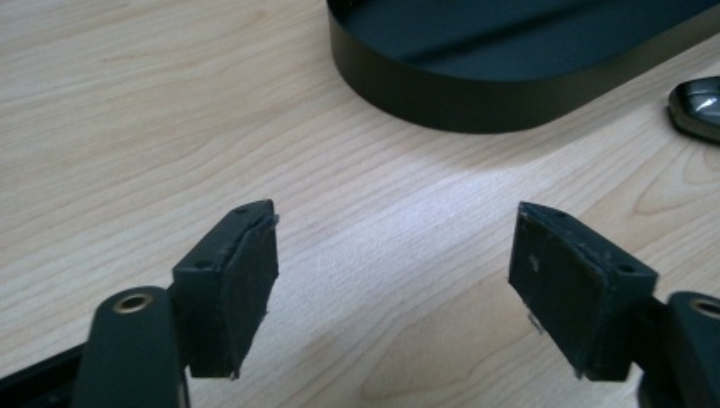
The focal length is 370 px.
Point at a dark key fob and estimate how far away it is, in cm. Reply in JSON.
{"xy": [697, 94], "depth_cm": 16.4}
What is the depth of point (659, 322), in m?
0.064
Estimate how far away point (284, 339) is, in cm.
12.4
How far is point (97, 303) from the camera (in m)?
0.132
